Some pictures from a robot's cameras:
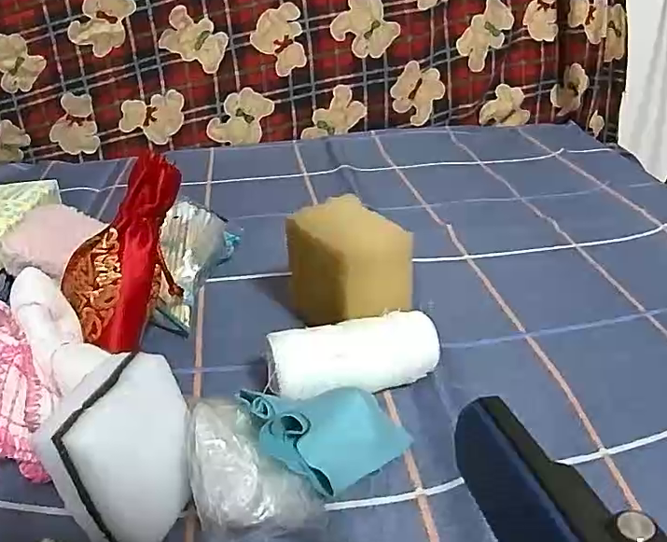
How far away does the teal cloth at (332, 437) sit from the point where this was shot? 205mm
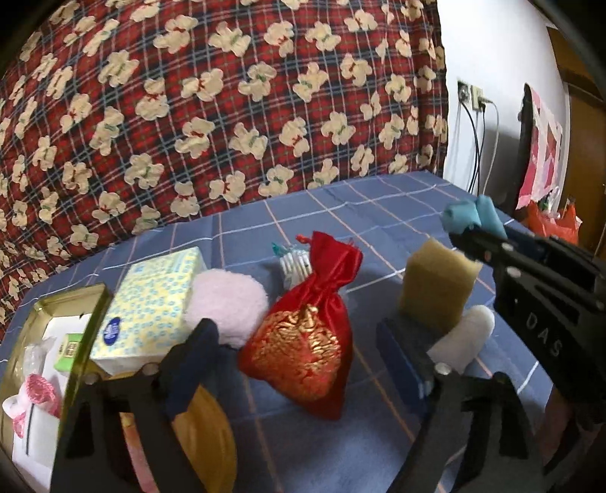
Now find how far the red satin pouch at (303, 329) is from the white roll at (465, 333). 121mm
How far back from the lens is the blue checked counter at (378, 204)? 379mm
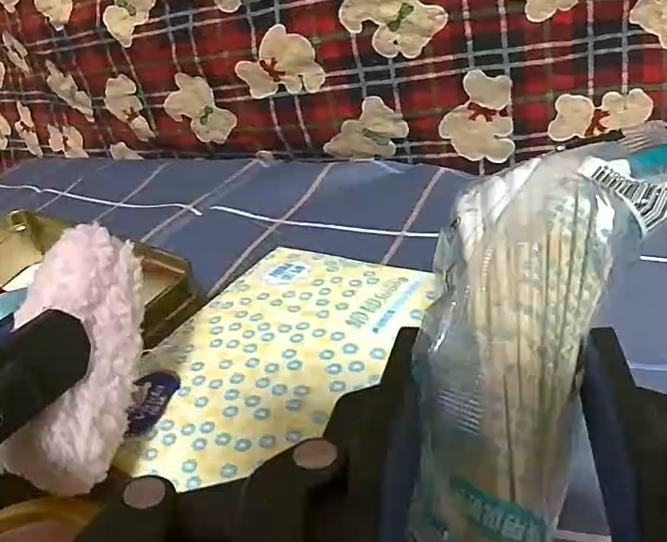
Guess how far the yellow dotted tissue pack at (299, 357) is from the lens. 184mm
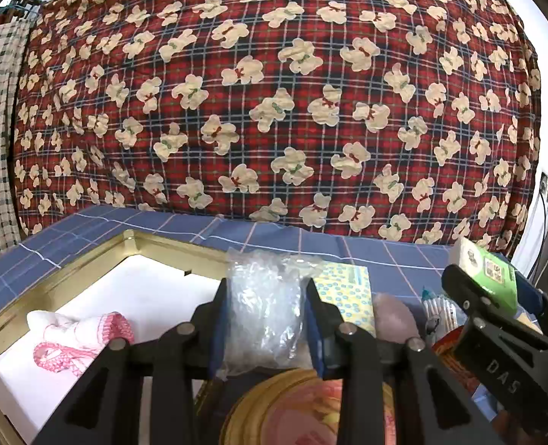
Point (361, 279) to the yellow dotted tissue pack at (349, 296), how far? 36mm
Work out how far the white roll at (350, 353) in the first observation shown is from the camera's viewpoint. 251mm
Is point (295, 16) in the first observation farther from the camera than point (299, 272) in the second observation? yes
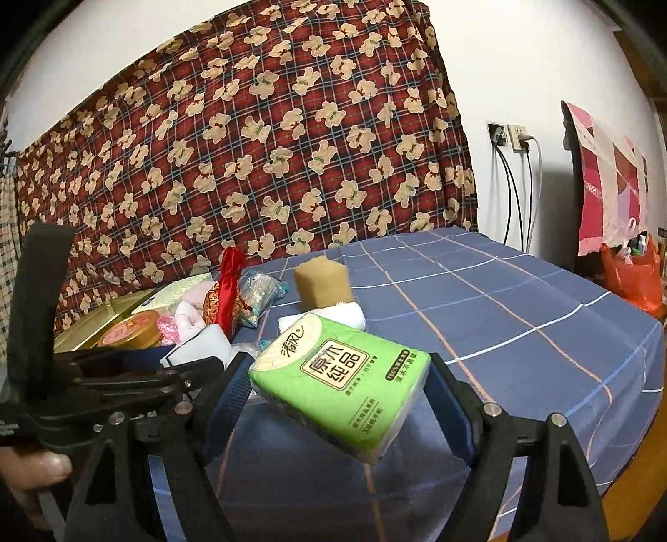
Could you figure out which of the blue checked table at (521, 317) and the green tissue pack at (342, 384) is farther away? the blue checked table
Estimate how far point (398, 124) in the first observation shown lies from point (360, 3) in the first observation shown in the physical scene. 144mm
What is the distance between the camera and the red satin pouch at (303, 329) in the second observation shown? 126mm
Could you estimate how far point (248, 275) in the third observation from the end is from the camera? 237mm
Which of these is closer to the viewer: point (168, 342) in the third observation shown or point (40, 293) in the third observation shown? point (40, 293) in the third observation shown
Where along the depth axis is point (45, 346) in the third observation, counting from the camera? 129mm
